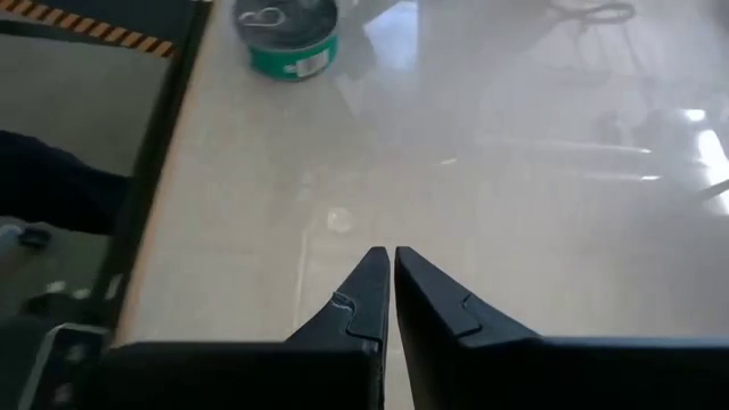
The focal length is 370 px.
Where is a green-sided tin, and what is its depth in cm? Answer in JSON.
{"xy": [286, 37], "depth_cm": 28.8}
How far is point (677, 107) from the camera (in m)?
0.332
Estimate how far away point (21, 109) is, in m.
1.135
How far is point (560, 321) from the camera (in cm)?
24.0
